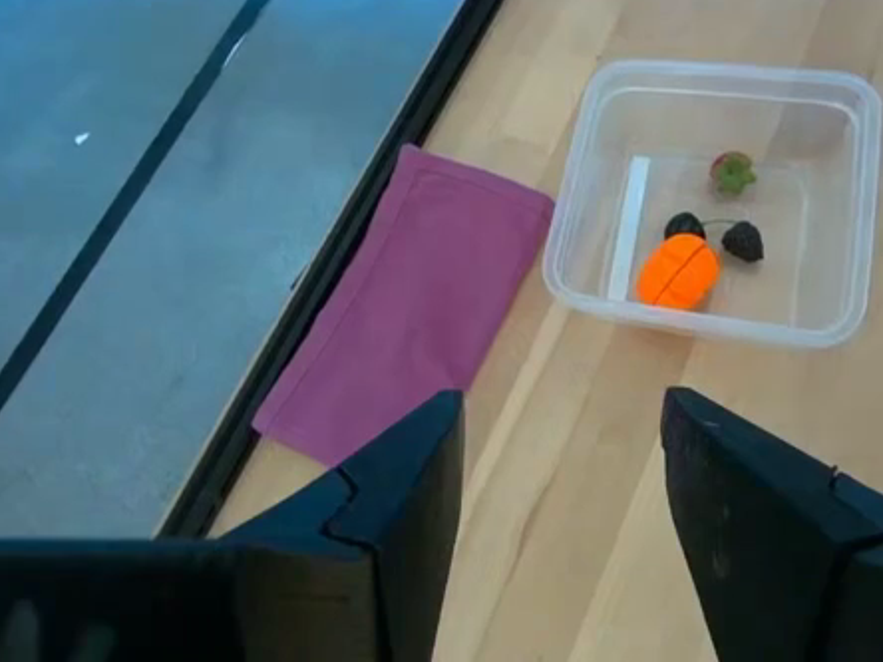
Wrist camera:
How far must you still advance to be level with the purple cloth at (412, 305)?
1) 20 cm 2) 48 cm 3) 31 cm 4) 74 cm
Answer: 3
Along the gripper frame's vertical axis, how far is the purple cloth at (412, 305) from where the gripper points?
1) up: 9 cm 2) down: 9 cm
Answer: 2
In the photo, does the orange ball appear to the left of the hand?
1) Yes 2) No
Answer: 2
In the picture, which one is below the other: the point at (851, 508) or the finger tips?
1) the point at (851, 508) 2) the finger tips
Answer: 1
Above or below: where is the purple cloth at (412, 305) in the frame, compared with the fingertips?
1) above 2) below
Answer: 1
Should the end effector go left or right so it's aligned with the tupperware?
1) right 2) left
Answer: 1
